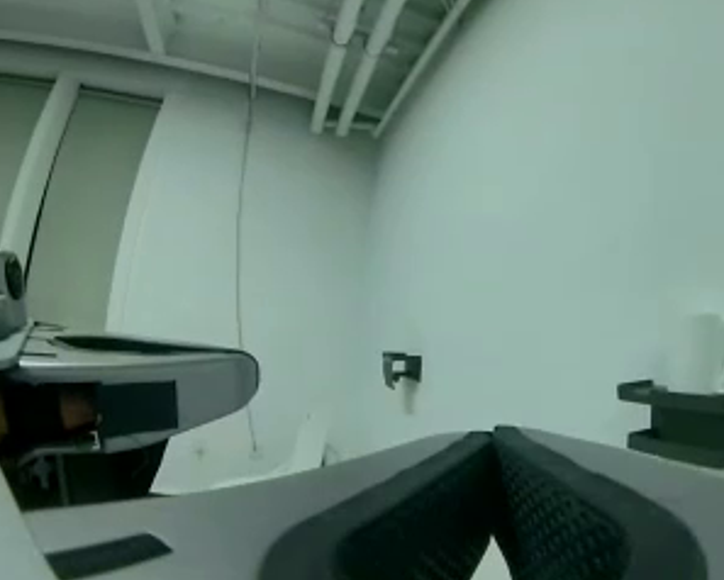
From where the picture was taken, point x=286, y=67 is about 8 feet away.
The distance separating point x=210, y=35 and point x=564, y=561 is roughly 9 feet.
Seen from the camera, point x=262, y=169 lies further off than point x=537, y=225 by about 5 feet.
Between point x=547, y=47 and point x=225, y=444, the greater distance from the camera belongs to point x=225, y=444.
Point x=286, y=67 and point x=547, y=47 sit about 7 feet from each other.
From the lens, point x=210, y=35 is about 7 feet away.
